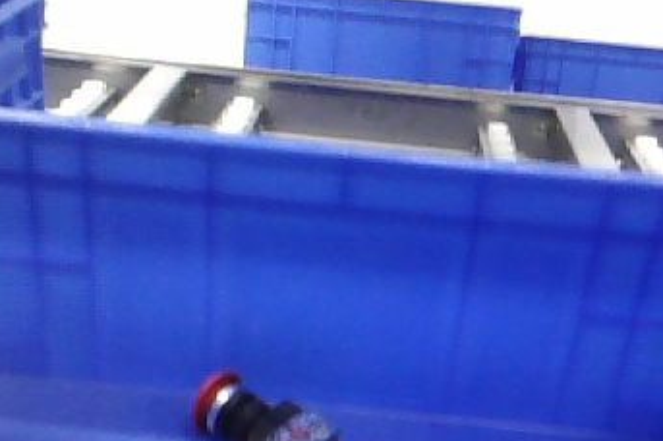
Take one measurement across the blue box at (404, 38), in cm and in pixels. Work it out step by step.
Real span ≈ 41.3 cm
Opposite edges: (248, 24), (514, 49)
Apparent span = √((514 - 248)² + (49 - 24)²) = 267 px
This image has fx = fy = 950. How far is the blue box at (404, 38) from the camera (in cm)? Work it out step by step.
Depth = focal length × real span / apparent span = 950 × 41.3 / 267 = 146.9 cm
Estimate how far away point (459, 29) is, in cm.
146.6
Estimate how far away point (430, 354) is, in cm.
53.2
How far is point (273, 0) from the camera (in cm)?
147.3
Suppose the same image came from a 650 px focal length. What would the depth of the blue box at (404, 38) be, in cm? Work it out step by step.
Depth = focal length × real span / apparent span = 650 × 41.3 / 267 = 100.5 cm
